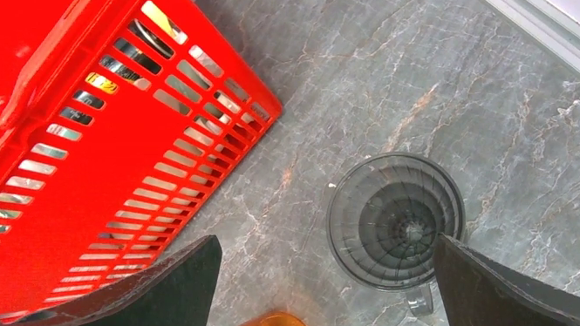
If the gripper moves 20 centimetres in the direction it points, is it still short of the dark grey cup at (393,219), or not? Answer: no
Is the dark grey cup at (393,219) positioned to the left or right of the gripper in this frame? Answer: right
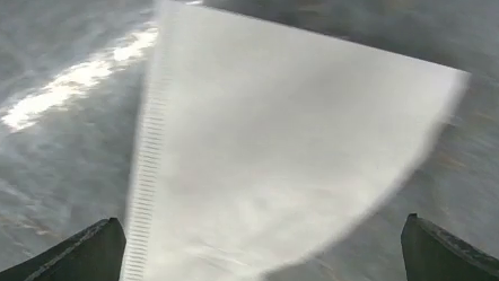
If the gripper moves 2.3 centimetres in the direction it points, is it still short of the white fan-shaped paper coffee filter at (280,158), or not? Answer: yes
